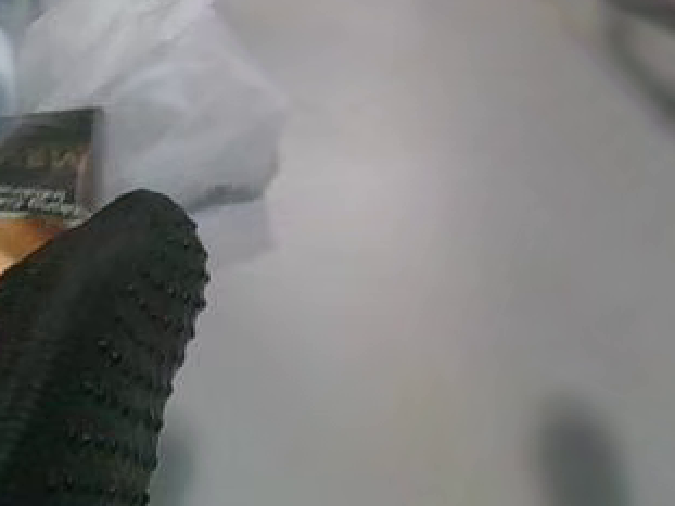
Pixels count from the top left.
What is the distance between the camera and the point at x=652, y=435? I'd say 17.3 cm.
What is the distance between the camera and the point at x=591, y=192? I'd say 21.2 cm.
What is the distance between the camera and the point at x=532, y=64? I'd say 24.1 cm.
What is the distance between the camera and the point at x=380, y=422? I'd say 17.1 cm.
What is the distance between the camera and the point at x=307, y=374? I'd say 17.6 cm.
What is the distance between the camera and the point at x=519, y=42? I'd say 24.6 cm.
